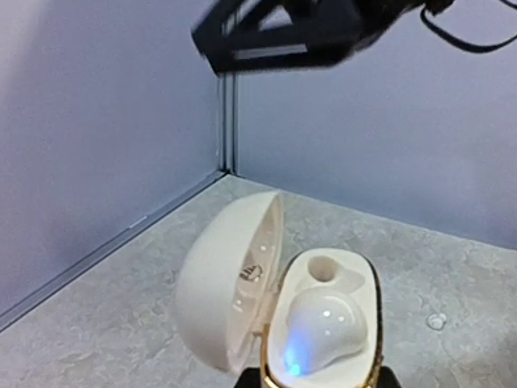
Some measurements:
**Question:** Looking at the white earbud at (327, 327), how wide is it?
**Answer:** 14 millimetres

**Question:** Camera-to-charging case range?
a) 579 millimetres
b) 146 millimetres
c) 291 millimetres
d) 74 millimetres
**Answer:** d

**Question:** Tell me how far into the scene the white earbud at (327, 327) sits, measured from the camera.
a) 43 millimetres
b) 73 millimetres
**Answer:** b

